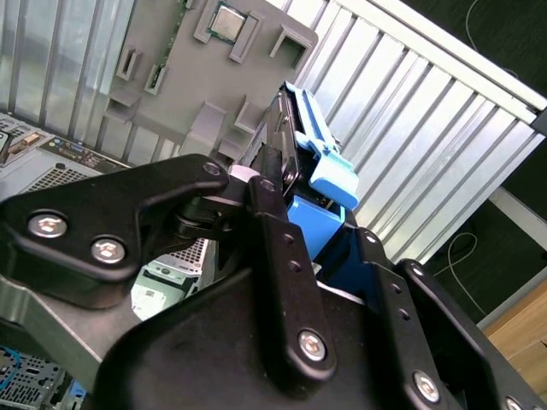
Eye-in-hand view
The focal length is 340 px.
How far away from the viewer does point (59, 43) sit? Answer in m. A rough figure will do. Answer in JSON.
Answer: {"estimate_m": 0.42}
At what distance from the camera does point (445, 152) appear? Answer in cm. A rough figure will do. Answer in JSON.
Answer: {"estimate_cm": 50}
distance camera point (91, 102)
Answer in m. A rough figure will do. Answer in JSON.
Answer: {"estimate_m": 0.46}
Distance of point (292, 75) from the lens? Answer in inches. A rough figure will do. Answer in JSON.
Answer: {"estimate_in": 17}
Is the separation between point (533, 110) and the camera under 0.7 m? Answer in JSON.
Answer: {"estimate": true}
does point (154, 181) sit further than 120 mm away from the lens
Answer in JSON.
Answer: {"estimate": false}
